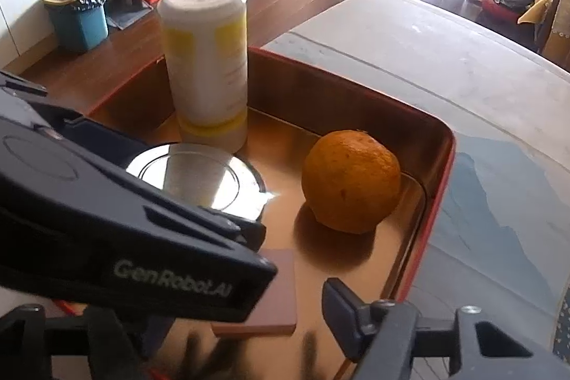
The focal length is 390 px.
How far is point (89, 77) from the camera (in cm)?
152.1
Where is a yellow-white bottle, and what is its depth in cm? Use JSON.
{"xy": [203, 13], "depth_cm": 17.1}
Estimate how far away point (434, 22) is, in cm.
38.5
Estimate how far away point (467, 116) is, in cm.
29.4
